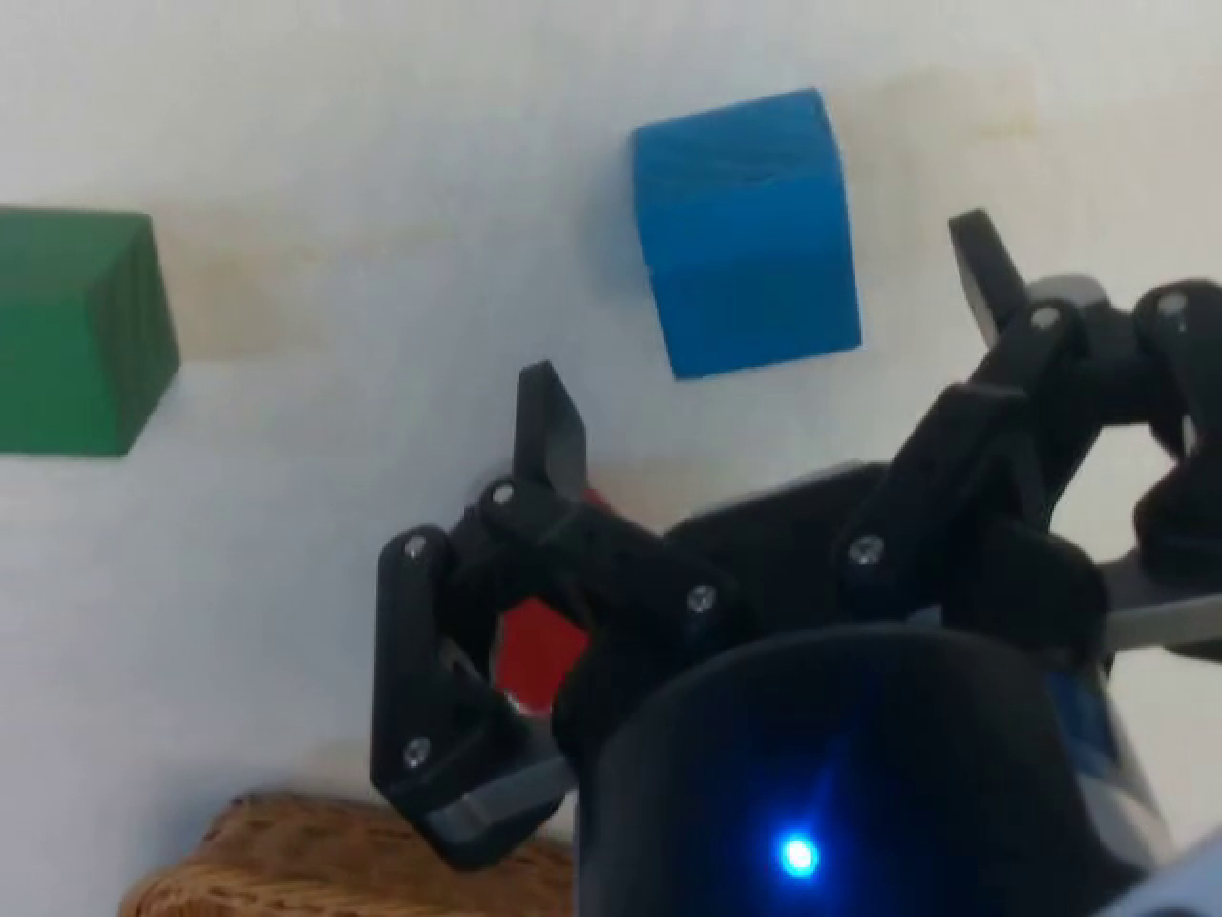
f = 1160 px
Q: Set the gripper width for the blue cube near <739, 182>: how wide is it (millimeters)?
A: 47 mm
